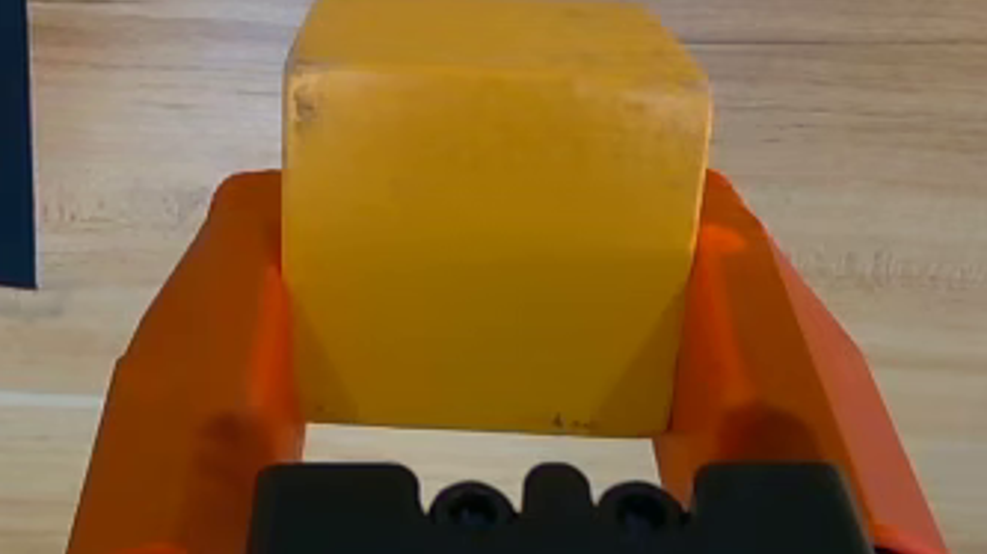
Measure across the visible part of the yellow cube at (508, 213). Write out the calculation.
True size ≈ 4.2 cm
Opposite edges: (283, 204), (695, 221)
Apparent size = sqrt((695 - 283)^2 + (221 - 204)^2) = 412 px
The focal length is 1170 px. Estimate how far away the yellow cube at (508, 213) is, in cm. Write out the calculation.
Depth = focal length * true size / apparent size = 1170 * 4.2 / 412 = 11.9 cm
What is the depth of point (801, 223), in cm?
26.3
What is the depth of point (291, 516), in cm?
7.9
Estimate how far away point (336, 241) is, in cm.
12.1
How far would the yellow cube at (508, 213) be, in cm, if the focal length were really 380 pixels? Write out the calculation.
Depth = focal length * true size / apparent size = 380 * 4.2 / 412 = 3.9 cm
